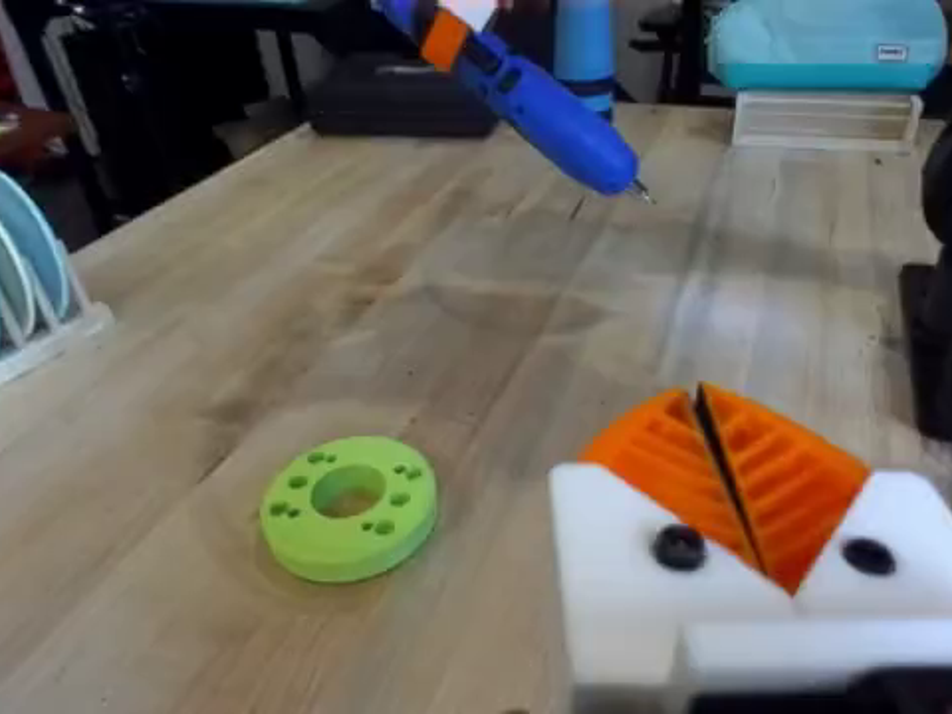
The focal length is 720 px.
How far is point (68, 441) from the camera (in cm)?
44.5
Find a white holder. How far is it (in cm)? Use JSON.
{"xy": [792, 119], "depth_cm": 77.8}
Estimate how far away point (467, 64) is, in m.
0.457
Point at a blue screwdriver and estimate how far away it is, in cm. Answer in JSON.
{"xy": [580, 141], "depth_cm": 47.5}
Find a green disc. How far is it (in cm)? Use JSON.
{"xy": [352, 496], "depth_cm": 38.5}
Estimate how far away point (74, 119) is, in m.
1.422
